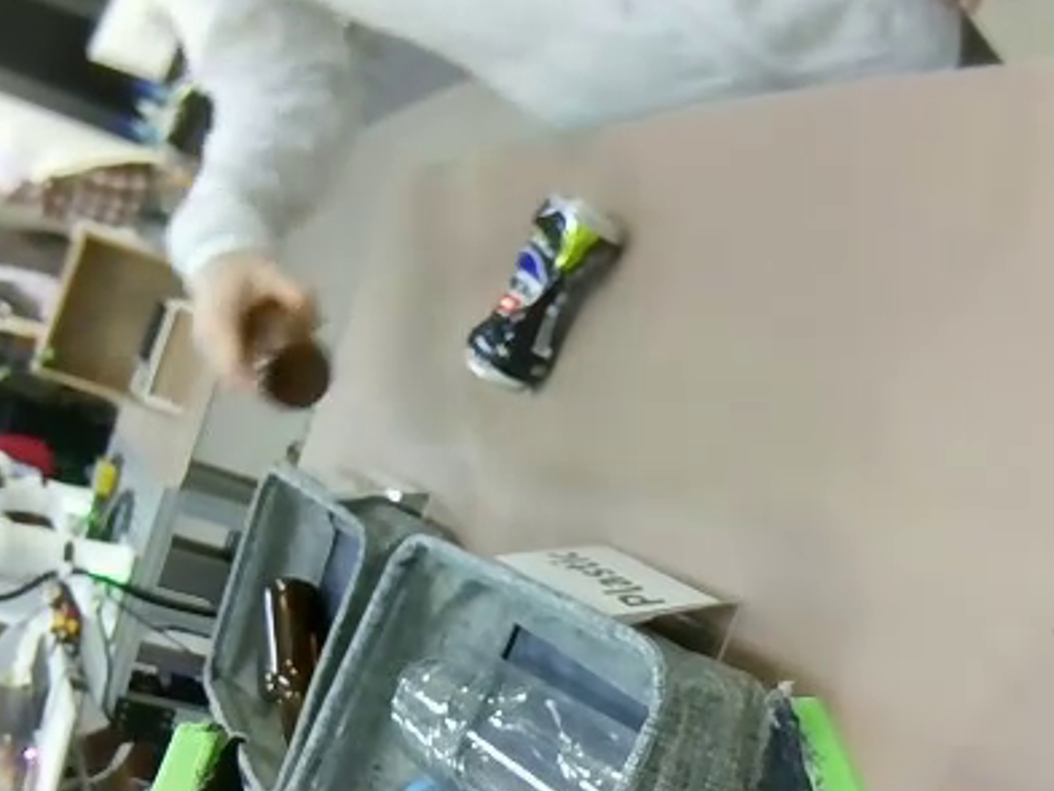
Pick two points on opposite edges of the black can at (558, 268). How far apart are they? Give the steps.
True span ≈ 13.9 cm
Opposite edges: (496, 383), (593, 207)
Span in pixels = √((593 − 496)² + (383 − 207)²) = 201 px
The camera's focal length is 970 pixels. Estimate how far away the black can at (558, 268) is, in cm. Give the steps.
Depth = focal length × true span / span in pixels = 970 × 13.9 / 201 = 67.1 cm
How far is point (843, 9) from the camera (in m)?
0.548
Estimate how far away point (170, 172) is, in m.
4.605
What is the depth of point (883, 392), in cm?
42.0
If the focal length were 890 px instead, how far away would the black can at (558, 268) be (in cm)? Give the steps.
Depth = focal length × true span / span in pixels = 890 × 13.9 / 201 = 61.5 cm
